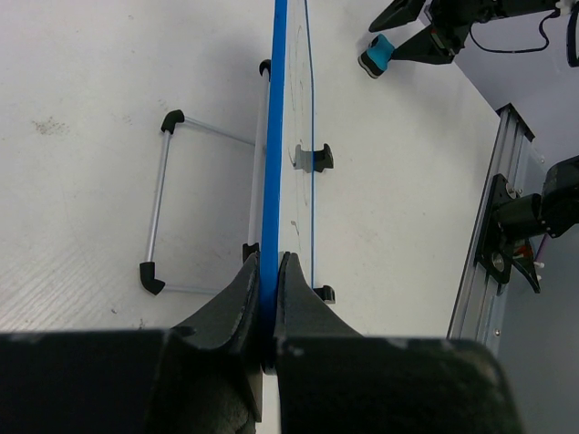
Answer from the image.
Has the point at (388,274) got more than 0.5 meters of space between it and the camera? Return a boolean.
False
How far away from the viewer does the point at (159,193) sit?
0.291 meters
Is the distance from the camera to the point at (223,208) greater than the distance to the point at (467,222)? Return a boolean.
False
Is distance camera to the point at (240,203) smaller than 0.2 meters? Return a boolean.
False
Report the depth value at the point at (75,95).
0.280 meters
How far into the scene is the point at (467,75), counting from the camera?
0.740 meters
